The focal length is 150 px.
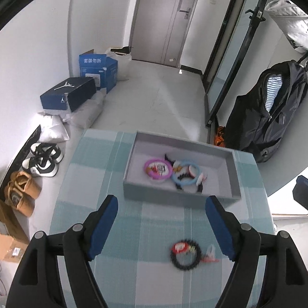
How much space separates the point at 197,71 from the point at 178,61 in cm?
33.3

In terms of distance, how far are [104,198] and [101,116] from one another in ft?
2.933

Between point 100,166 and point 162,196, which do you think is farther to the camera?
point 100,166

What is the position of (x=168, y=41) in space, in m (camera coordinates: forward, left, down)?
(1.735, -0.192, -1.733)

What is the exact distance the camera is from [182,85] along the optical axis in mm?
1573

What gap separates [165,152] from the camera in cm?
27.2

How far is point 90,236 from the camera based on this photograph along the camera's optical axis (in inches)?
2.53

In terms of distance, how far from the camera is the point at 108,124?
948 millimetres

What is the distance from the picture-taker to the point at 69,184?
8.77 inches

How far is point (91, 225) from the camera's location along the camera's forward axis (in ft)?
0.236

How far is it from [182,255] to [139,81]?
5.277 ft

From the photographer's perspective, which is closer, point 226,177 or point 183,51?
point 226,177

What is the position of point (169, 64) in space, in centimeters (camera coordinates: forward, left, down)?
(203.5, -22.8, -145.4)

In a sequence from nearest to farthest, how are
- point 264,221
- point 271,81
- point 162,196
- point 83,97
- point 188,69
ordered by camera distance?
point 162,196, point 264,221, point 271,81, point 83,97, point 188,69

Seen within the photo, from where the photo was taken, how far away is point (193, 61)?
75.15 inches

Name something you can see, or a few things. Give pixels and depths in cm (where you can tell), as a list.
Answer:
- blue ring (180, 181)
- pink ring (148, 166)
- table (104, 166): 25.9 cm
- grey tray (232, 175): 22.9 cm

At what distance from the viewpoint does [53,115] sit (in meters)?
0.756

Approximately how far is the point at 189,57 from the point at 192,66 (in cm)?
15.7
